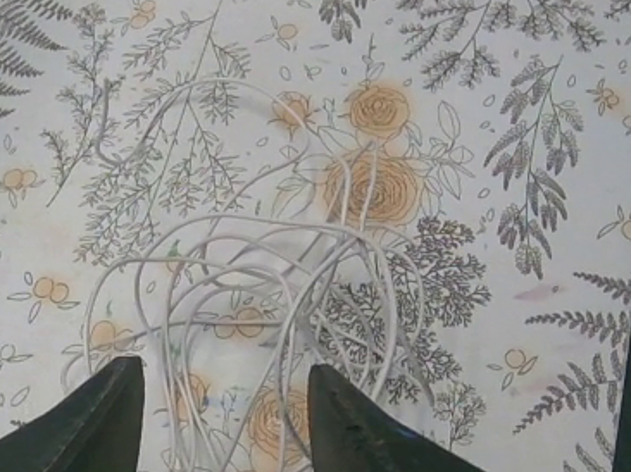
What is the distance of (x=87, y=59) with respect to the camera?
0.337 meters

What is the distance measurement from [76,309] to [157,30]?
153mm

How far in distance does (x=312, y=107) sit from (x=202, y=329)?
0.383 feet

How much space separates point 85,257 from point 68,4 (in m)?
0.153

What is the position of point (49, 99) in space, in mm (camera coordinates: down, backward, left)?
(-68, -327, 132)

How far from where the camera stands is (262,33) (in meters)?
0.340

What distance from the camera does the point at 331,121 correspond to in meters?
0.314

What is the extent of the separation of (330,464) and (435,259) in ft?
0.580

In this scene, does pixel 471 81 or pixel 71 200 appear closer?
pixel 71 200

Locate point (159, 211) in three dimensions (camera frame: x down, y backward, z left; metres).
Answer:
(-0.011, -0.296, 0.069)

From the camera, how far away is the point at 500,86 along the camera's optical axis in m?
0.320

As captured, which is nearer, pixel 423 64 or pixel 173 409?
pixel 173 409

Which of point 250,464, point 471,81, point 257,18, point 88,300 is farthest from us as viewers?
point 257,18

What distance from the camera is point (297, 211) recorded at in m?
0.294

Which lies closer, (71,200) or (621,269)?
(621,269)

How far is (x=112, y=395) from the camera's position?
0.112 m

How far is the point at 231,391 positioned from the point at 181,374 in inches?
0.85

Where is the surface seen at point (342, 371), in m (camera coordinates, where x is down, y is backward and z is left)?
(0.052, -0.261, -0.010)

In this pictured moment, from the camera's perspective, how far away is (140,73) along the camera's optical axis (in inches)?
13.07

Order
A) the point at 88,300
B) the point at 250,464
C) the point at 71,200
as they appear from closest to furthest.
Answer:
the point at 250,464 < the point at 88,300 < the point at 71,200

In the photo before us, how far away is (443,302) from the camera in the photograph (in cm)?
27.3

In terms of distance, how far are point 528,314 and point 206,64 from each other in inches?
7.37

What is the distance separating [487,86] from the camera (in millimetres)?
320
